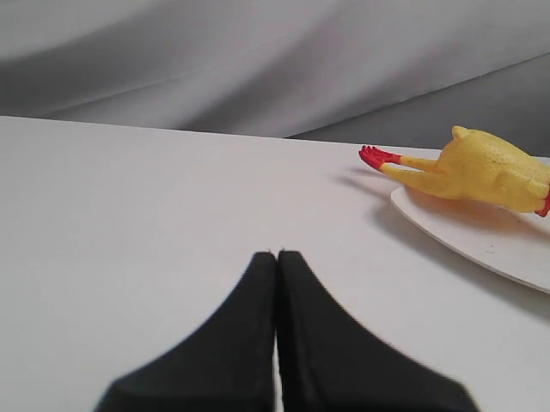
**How far is the plate @ x=481, y=241 from me, looking through this camera in centimetres?**
43.1

**Report the depth value at the surface at x=104, y=287. Answer in centimetres.**
34.1

**How far is the chicken @ x=481, y=167 located from the plate @ x=481, y=241 in centimetres?**
7.5

**Does the chicken @ x=481, y=167 lie farther from the camera than the surface at x=100, y=15?**
no

**I need to know which is nearer the camera, the surface at x=287, y=262 or the surface at x=226, y=146.**
surface at x=287, y=262

**Which has the larger depth value, the surface at x=81, y=368 or the surface at x=396, y=330?**
surface at x=396, y=330

